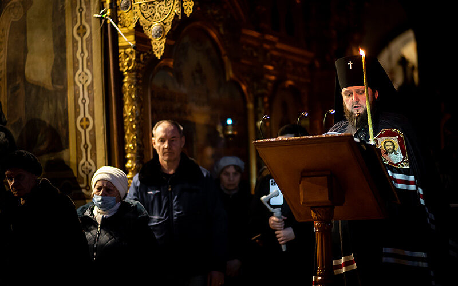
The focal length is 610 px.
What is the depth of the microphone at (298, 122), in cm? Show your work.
Edge pixels: (307, 112), (298, 135)
Real span across the view ≈ 14.0 cm
Apparent span = √((307 - 298)² + (135 - 112)²) = 25 px
Depth = focal length · real span / apparent span = 610 · 14.0 / 25 = 341.6 cm
